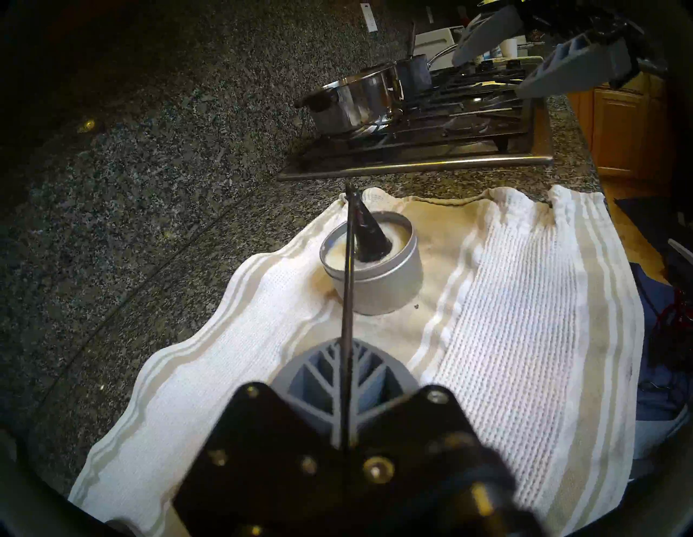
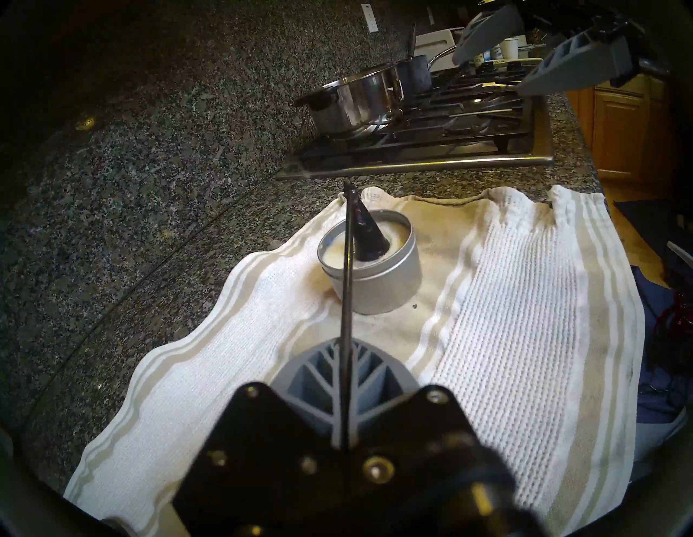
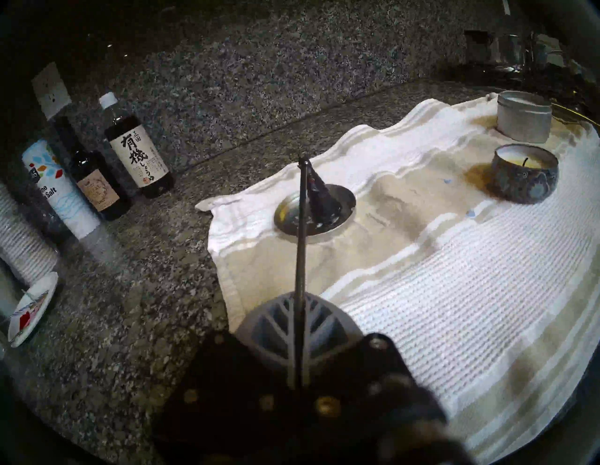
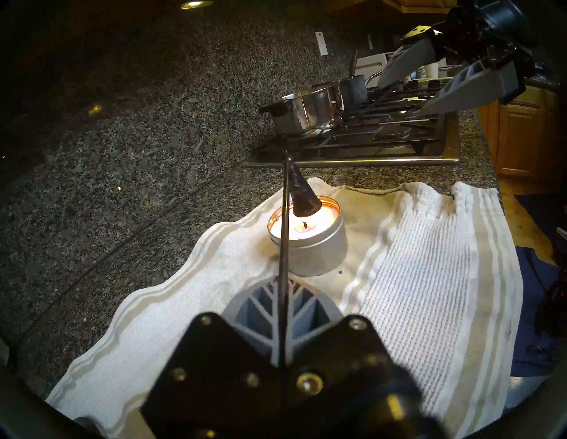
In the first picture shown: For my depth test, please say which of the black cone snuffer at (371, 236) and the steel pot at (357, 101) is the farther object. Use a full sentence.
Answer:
Of the black cone snuffer at (371, 236) and the steel pot at (357, 101), the one sitting further away is the steel pot.
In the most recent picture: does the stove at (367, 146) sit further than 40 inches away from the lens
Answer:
no
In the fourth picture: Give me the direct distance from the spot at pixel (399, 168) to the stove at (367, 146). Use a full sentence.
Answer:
From the spot at pixel (399, 168) to the stove at (367, 146) it is 4.2 inches.
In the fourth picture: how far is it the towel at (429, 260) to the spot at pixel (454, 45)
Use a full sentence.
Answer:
The estimated distance from the spot at pixel (454, 45) to the towel at (429, 260) is 8.9 inches.
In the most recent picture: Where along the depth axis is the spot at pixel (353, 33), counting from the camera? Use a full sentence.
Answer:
The camera is separated from the spot at pixel (353, 33) by 46.0 inches.
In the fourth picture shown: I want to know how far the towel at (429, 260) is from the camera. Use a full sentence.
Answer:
The estimated depth of the towel at (429, 260) from the camera is 7.4 inches.
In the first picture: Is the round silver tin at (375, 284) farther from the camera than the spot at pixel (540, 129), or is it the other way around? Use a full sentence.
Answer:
Comparing the spot at pixel (540, 129) and the round silver tin at (375, 284), the more distant object is the spot at pixel (540, 129).
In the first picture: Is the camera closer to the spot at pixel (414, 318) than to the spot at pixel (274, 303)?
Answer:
yes
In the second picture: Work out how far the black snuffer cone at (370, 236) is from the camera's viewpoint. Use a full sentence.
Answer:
Seen from the camera, the black snuffer cone at (370, 236) lies at a depth of 8.0 inches.
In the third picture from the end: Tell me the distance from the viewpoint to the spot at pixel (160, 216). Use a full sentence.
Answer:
Seen from the camera, the spot at pixel (160, 216) lies at a depth of 17.4 inches.
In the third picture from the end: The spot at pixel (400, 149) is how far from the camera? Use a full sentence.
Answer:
The z-distance from the camera to the spot at pixel (400, 149) is 17.4 inches.
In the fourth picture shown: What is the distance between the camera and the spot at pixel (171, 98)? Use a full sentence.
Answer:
Seen from the camera, the spot at pixel (171, 98) lies at a depth of 18.9 inches.
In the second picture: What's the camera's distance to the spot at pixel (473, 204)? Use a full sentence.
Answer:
Seen from the camera, the spot at pixel (473, 204) lies at a depth of 10.8 inches.
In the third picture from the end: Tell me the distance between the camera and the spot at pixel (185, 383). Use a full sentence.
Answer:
From where the picture was taken, the spot at pixel (185, 383) is about 8.5 inches away.
